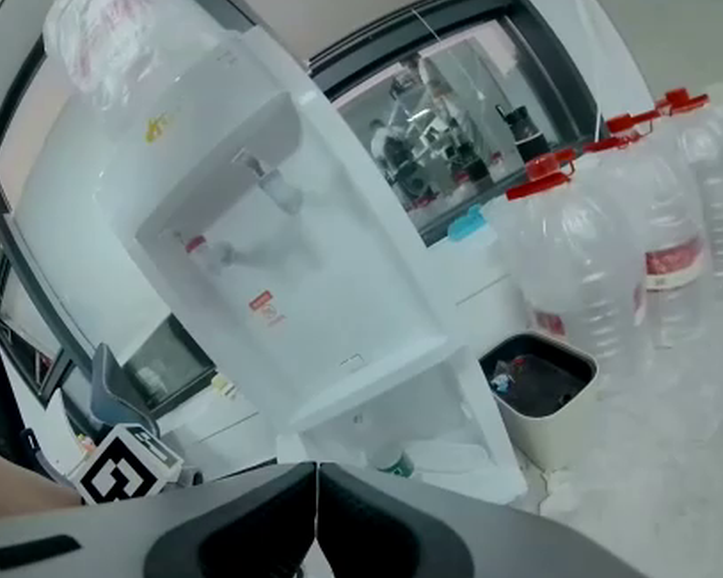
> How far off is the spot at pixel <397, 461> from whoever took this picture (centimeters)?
43.7 centimeters.
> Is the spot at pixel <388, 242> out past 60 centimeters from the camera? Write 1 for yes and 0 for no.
0
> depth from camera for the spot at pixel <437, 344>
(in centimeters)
31.8 centimeters.
